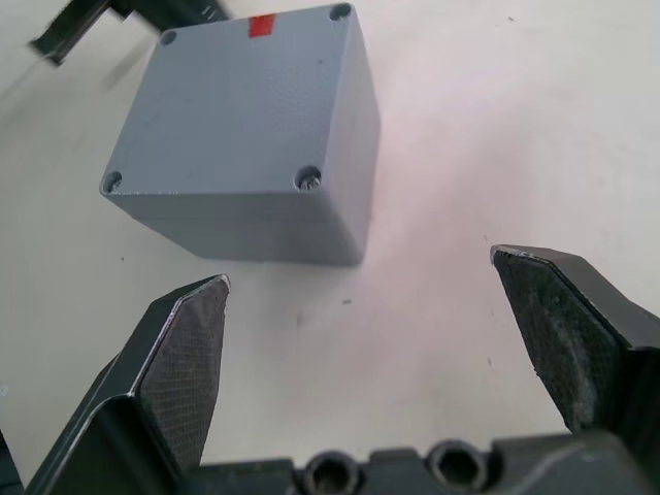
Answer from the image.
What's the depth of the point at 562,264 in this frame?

3.0 inches

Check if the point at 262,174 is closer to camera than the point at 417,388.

yes

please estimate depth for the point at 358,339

5.9 inches

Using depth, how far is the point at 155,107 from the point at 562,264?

5.2 inches

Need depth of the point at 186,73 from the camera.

5.5 inches

